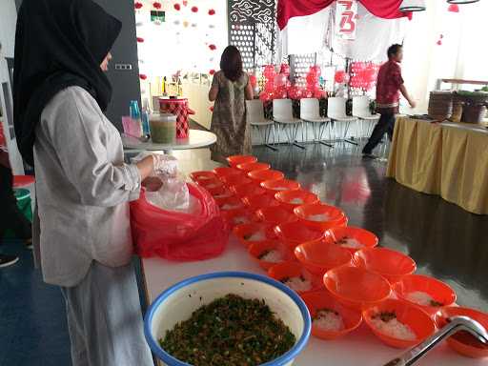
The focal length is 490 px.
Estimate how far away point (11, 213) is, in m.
3.921
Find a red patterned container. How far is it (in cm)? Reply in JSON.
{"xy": [178, 112], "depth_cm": 321.4}
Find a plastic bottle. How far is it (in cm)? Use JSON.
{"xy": [145, 118], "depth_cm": 335.7}
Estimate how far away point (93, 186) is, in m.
1.786
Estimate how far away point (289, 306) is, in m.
1.653
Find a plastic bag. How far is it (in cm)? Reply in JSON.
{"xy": [179, 229], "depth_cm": 204.2}
